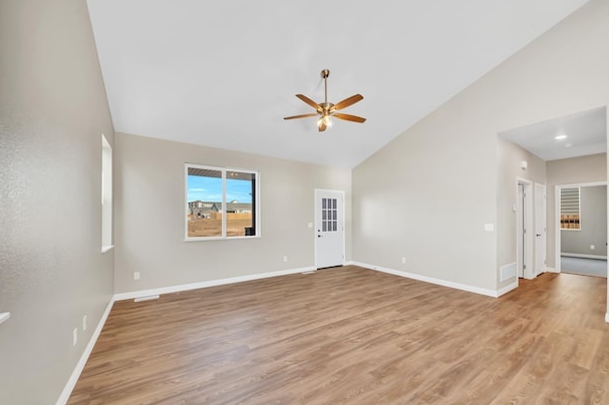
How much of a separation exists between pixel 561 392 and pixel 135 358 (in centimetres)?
367

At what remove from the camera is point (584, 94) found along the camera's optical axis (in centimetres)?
358

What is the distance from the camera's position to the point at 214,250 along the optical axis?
4.96 metres

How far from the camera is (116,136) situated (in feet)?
13.6

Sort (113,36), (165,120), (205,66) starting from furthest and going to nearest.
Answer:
(165,120)
(205,66)
(113,36)

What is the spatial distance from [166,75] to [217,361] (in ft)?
11.2

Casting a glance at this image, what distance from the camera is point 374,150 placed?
643 cm

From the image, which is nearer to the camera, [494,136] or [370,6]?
[370,6]

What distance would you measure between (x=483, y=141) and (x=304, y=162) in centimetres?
359

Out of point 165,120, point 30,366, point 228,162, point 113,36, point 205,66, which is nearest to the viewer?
point 30,366

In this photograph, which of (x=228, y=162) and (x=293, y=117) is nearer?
(x=293, y=117)

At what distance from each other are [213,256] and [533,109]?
19.4 ft

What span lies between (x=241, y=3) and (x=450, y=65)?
3.38 metres

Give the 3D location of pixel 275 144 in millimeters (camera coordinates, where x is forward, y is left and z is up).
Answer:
(5339, 614, 1202)

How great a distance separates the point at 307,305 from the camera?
3919 millimetres

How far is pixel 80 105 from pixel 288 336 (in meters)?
3.10

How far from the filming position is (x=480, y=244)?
4.59 m

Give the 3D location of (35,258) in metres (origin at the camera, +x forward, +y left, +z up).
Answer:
(1.48, 1.58, -0.33)

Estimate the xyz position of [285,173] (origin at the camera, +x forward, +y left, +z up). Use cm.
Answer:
(598, 45, 67)

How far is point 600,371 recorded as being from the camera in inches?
92.0

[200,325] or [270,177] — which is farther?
[270,177]

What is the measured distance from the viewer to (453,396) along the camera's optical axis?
6.54 feet

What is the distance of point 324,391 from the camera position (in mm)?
2034
